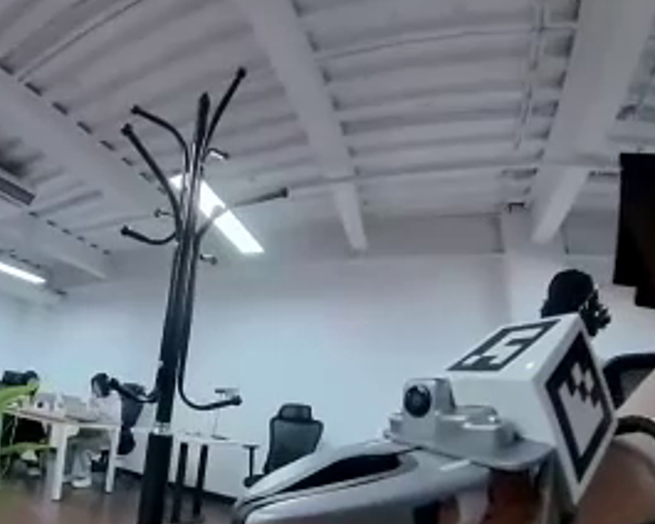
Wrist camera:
- Tell me the distance from the camera to the spot at column 295, row 174. Reply in plain English.
- The spot at column 295, row 174 lies at roughly 3.46 meters from the camera.
- How far from the spot at column 218, row 33 is the spot at column 433, row 82? Reply in plain English.
- Straight-line distance, the spot at column 433, row 82 to the spot at column 218, row 33: 1.35 meters.
- Of the spot at column 122, row 18 and the spot at column 13, row 154, which is a longer way from the camera? Reply in plain English.
- Of the pair the spot at column 122, row 18 and the spot at column 13, row 154, the one farther out is the spot at column 13, row 154.
- nearer the camera? the spot at column 218, row 33 or the spot at column 433, row 82
Reply in plain English.
- Of the spot at column 433, row 82 and the spot at column 218, row 33, the one nearer the lens is the spot at column 218, row 33.
- How far does the spot at column 295, row 174 sit from the spot at column 117, row 92? Reply in plain English.
- The distance of the spot at column 117, row 92 from the spot at column 295, row 174 is about 1.64 meters.
